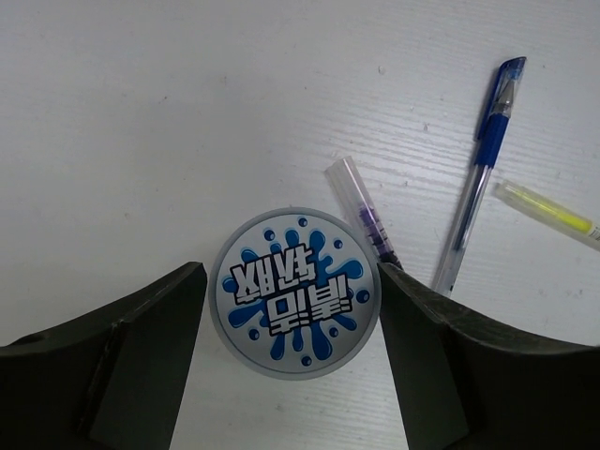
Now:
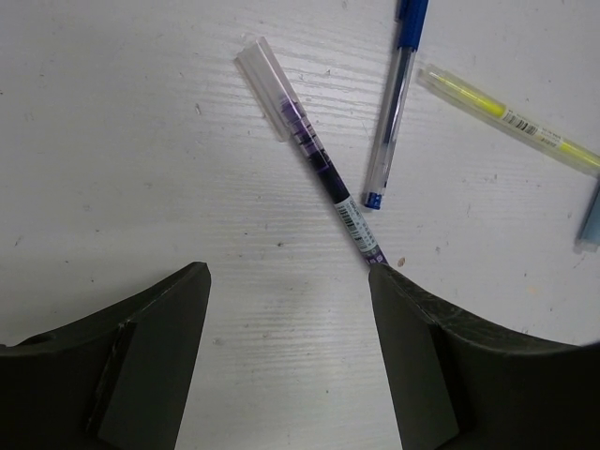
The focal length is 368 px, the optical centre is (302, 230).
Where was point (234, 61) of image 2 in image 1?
[324, 172]
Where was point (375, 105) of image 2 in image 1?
[448, 213]
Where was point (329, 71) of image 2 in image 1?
[407, 182]
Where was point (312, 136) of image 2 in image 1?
[384, 239]
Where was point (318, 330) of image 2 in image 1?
[371, 417]
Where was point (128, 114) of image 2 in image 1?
[237, 210]
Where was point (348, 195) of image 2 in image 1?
hidden
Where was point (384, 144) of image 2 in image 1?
[454, 250]
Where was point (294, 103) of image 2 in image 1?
[371, 210]
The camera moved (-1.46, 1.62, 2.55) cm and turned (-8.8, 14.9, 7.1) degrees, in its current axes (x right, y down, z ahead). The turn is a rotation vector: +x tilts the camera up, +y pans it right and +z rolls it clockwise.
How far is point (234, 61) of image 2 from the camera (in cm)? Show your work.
Same point in image 1: (324, 172)
Lens distortion: small
Corrected for the turn = (324, 172) rotated by (8.8, -14.9, -7.1) degrees = (215, 114)
Shift in y = 114 - 61 = 53 px
Pixels from centre = 114 - 230 = -116 px
Depth = (focal length * move down - pixels from centre * move ahead) / shift = (368 * 1.62 - (-116) * 2.55) / 53 = (596.16 - (-295.8)) / 53 = 891.96 / 53 = 16.8 cm
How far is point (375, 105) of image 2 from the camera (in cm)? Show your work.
Same point in image 1: (448, 213)
Lens distortion: small
Corrected for the turn = (448, 213) rotated by (8.8, -14.9, -7.1) degrees = (341, 147)
Shift in y = 147 - 105 = 42 px
Pixels from centre = 147 - 230 = -83 px
Depth = (focal length * move down - pixels from centre * move ahead) / shift = (368 * 1.62 - (-83) * 2.55) / 42 = (596.16 - (-211.65)) / 42 = 807.81 / 42 = 19.2 cm
